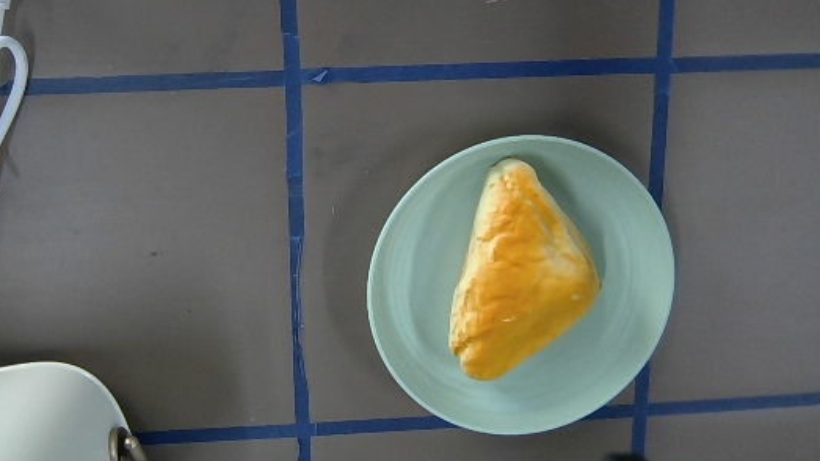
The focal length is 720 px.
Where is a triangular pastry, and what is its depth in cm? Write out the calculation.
Pixel: (522, 270)
Endpoints: (452, 307), (568, 221)
Apparent size = √((568 − 452)² + (307 − 221)²) = 144 px
True size ≈ 8.8 cm
Depth = focal length × true size / apparent size = 720 × 8.8 / 144 = 44.0 cm
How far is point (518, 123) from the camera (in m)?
0.463
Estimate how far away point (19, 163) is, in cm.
45.4
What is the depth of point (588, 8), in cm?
45.1
